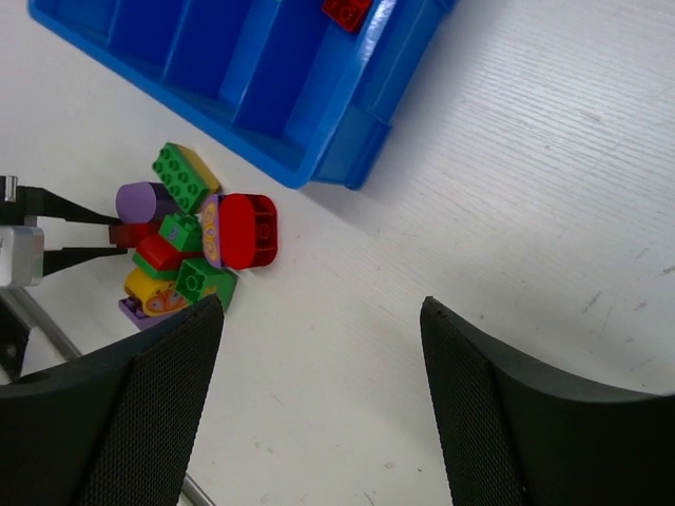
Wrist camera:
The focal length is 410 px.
The distance between the lens and the small green studded plastic brick at <181, 229> is 14 inches.
